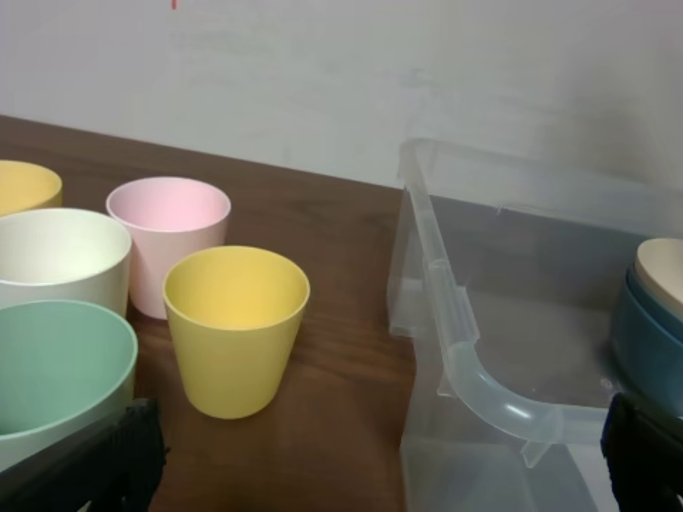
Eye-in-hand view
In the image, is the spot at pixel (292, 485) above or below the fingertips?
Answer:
below
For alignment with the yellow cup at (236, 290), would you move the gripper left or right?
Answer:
left
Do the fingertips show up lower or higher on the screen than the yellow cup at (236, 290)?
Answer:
lower
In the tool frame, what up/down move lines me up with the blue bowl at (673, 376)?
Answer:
down: 0.14 m
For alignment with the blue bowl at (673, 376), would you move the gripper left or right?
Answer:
right
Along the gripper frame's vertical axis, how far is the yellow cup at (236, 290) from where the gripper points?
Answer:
down: 0.08 m
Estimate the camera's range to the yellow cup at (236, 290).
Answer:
0.29 m
